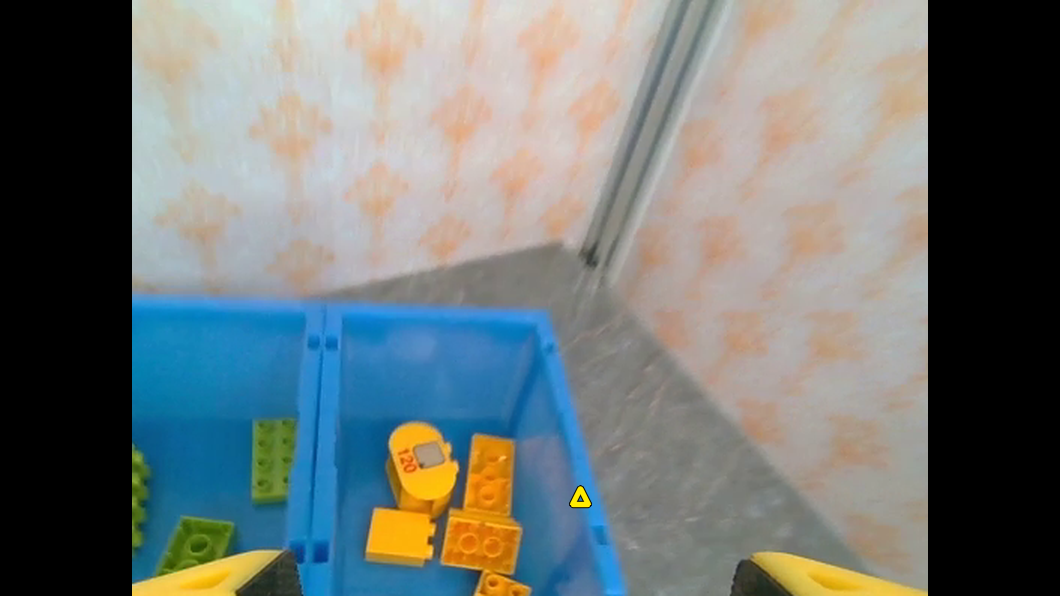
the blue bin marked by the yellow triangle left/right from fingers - right by 4 cm
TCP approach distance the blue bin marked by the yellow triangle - 19 cm
